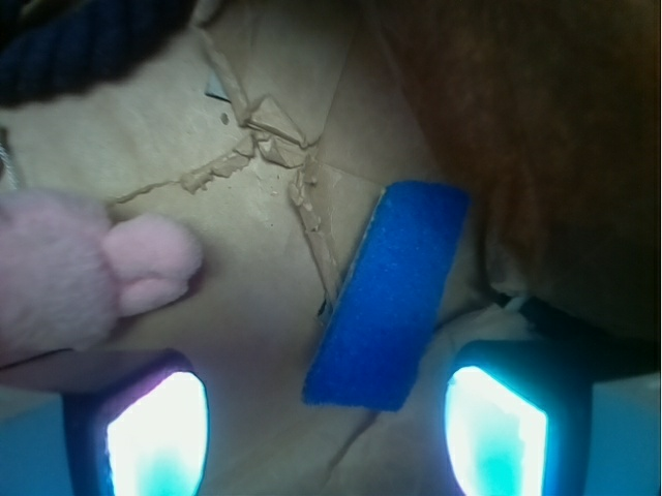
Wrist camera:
Suppose a toy car drives from the pink plush bunny straight to the photo's left side. Does it have to cross the middle of the photo? no
The pink plush bunny would fall on which page of a book spread, right or left, if the image is printed as-is? left
